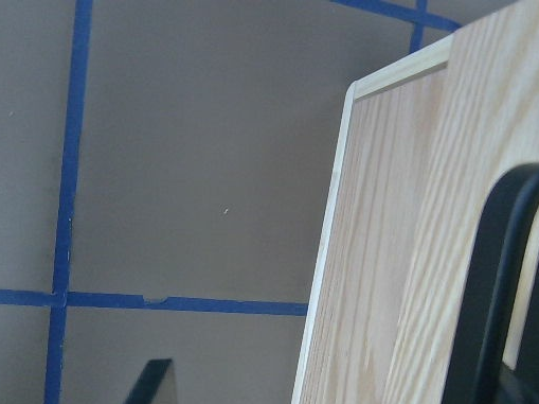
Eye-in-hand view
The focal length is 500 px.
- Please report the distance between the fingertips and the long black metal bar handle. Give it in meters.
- 0.078 m.
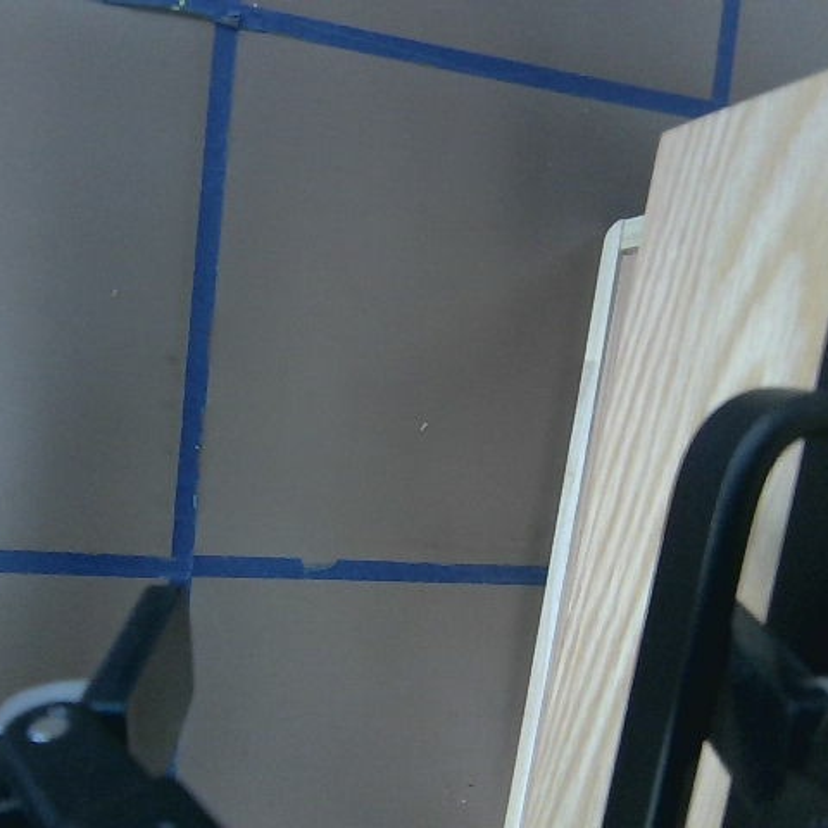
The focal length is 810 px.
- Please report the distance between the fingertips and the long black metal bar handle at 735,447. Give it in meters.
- 0.064 m.
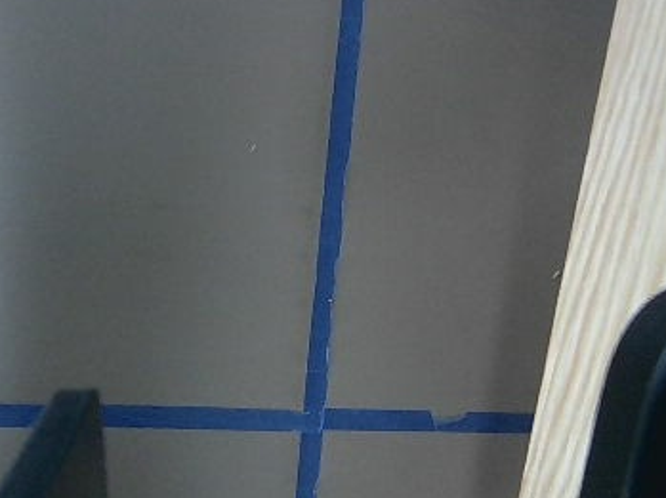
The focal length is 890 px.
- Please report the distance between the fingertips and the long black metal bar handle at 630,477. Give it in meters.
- 0.046 m.
